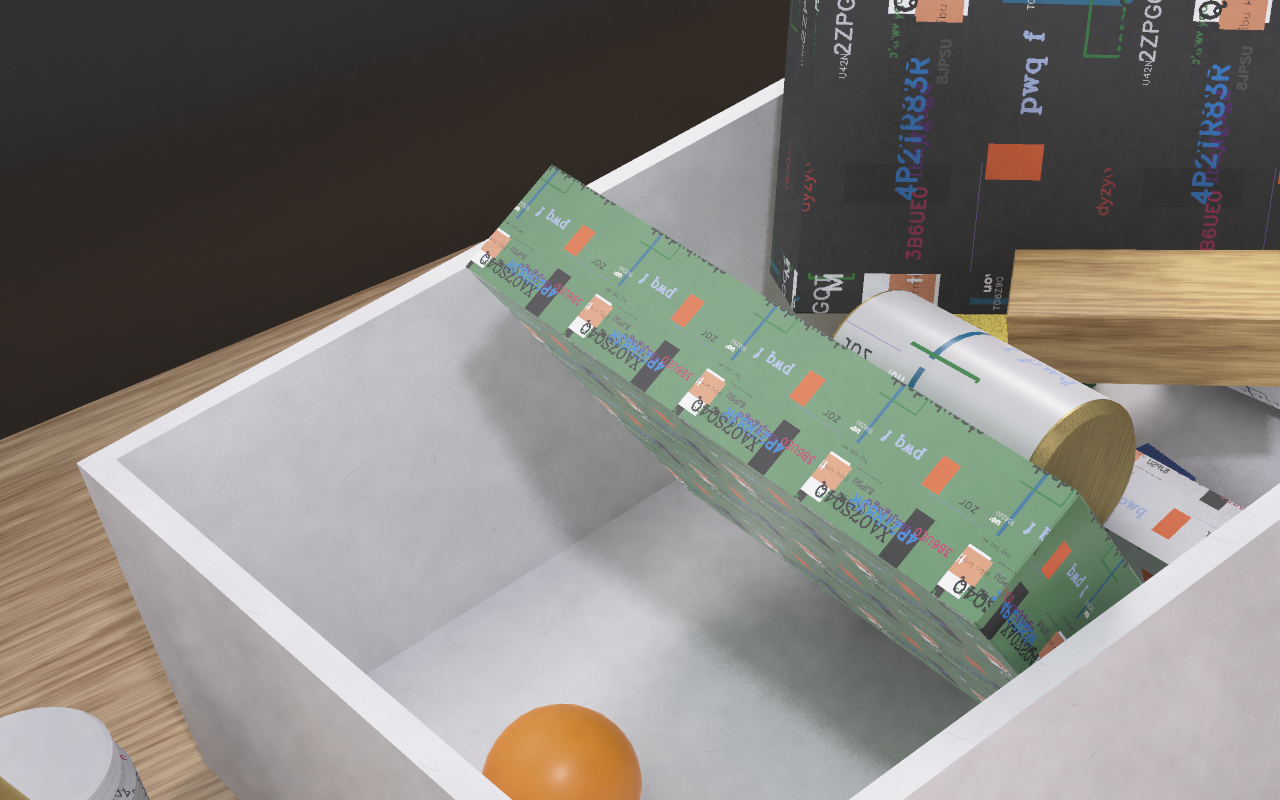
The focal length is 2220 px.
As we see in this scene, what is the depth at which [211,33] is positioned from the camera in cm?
123.0

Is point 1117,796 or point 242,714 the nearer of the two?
point 1117,796

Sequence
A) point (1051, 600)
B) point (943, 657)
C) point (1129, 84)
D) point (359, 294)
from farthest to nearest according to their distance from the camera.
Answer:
1. point (359, 294)
2. point (1129, 84)
3. point (943, 657)
4. point (1051, 600)

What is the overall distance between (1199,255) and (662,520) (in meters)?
0.293

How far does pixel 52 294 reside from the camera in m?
1.257

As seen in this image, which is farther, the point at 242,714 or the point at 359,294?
the point at 359,294

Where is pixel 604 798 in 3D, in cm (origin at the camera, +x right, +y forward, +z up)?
(-1.4, 87.1, -15.6)

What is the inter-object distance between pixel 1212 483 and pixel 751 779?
266mm

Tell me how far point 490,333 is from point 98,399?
1.261 feet

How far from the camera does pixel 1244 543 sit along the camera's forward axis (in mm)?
726

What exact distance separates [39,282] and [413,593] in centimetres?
35.5

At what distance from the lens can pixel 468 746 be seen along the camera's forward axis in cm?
97.5

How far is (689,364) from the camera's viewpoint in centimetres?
78.9

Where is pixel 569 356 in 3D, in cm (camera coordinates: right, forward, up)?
(-2.8, 87.5, 1.7)

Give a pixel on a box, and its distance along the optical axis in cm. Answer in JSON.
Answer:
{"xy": [808, 442], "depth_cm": 74.8}

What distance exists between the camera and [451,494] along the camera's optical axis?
1.024m

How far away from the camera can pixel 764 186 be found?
3.528ft

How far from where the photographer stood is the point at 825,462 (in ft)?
2.432
